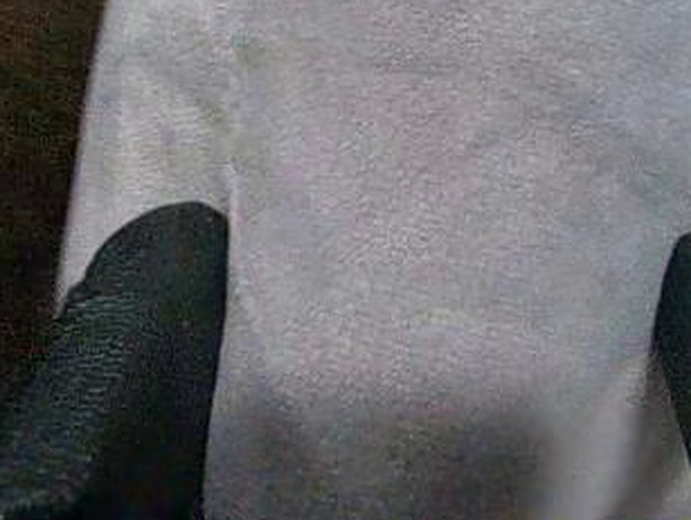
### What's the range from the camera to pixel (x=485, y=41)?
0.090 metres.

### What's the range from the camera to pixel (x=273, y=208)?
0.088 metres.

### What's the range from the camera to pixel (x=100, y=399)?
0.067 metres.

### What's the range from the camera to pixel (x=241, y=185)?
0.089 metres.

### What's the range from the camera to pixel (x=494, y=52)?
0.090 metres.

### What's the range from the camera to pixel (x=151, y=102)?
0.094 metres.

